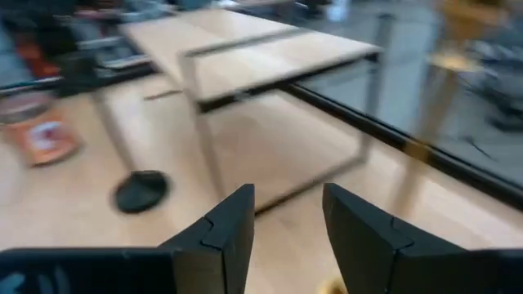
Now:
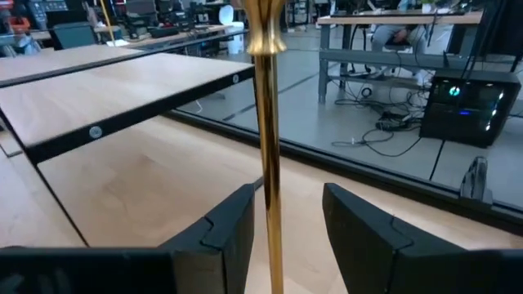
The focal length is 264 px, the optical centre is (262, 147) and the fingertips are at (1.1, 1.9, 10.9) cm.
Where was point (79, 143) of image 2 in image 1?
[225, 102]
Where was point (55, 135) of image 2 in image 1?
[218, 95]
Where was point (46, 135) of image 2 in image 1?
[211, 93]
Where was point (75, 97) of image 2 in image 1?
[226, 64]
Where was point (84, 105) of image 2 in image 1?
[232, 71]
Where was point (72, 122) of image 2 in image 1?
[225, 85]
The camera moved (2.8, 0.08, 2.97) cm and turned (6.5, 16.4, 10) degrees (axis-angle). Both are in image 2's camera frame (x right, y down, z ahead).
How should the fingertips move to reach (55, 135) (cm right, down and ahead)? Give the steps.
Match in image 1: (218, 95)
Lens distortion: small
With the camera's turn undone = (218, 95) rotated by (-6.5, -16.4, -10) degrees = (129, 138)
Shift in x = 129 - 55 = 74 px
Pixels from centre = 129 - 262 = -133 px
Depth = (focal length * move right - pixels from centre * move ahead) / shift = (264 * 2.8 - (-133) * 2.97) / 74 = (739.2 - (-395.01)) / 74 = 1134.21 / 74 = 15.3 cm
Right of the camera ~ -12.2 cm
Down from the camera ~ -0.7 cm
From the fingertips = (right, down, depth) - fingertips = (-12.2, -0.7, 15.3) - (1.1, 1.9, 10.9) = (-13.3, -2.6, 4.4) cm
Between the fingers? no
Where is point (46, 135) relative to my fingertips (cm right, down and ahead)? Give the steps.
Match in image 1: (211, 93)
Lens distortion: small
With the camera's turn undone = (211, 93) rotated by (-6.5, -16.4, -10) degrees = (120, 137)
Shift in x = 120 - 46 = 74 px
Pixels from centre = 120 - 262 = -142 px
Depth = (focal length * move right - pixels from centre * move ahead) / shift = (264 * 2.8 - (-142) * 2.97) / 74 = (739.2 - (-421.74)) / 74 = 1160.94 / 74 = 15.7 cm
Right of the camera ~ -13.1 cm
Down from the camera ~ -0.8 cm
From the fingertips = (right, down, depth) - fingertips = (-13.1, -0.8, 15.7) - (1.1, 1.9, 10.9) = (-14.2, -2.7, 4.8) cm
Between the fingers? no
